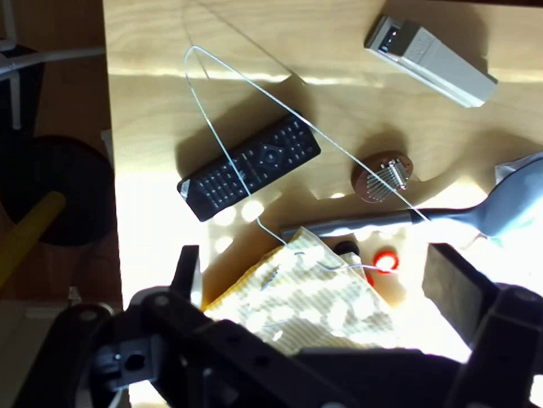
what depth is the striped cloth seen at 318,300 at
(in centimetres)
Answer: Approximately 52.0cm.
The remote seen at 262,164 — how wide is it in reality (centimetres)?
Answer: Approximately 5.5cm.
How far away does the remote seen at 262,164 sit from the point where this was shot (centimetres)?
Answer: Approximately 45.7cm.
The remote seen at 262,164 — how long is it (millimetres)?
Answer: Approximately 158mm.
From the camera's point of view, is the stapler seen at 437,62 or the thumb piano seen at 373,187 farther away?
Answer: The thumb piano.
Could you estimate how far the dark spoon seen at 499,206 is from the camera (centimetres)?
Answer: Approximately 46.5cm.
